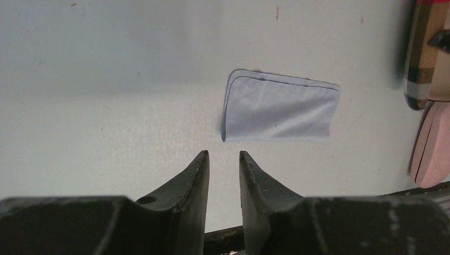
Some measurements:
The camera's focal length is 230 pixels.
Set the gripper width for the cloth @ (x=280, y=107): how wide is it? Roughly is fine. around 7cm
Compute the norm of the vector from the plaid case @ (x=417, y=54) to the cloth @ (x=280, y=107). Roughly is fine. around 15cm
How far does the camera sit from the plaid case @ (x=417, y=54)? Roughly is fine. around 23cm
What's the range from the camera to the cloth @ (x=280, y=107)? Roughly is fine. around 24cm
